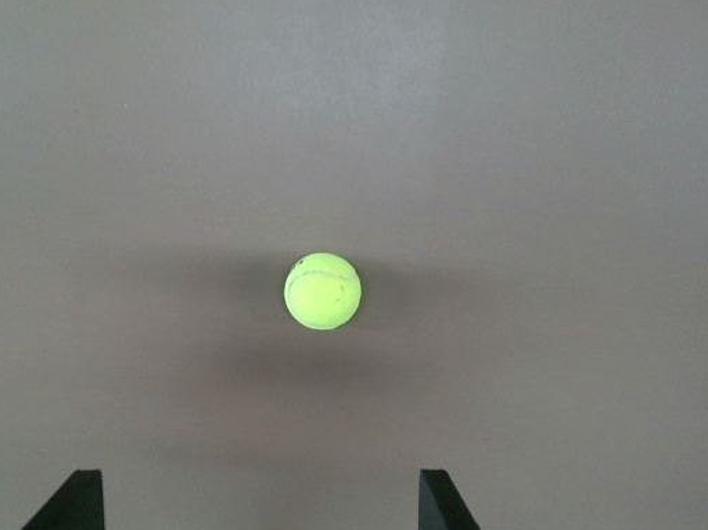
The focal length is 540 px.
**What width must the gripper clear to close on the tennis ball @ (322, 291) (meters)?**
0.065 meters

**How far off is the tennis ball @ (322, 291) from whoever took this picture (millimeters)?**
453 millimeters

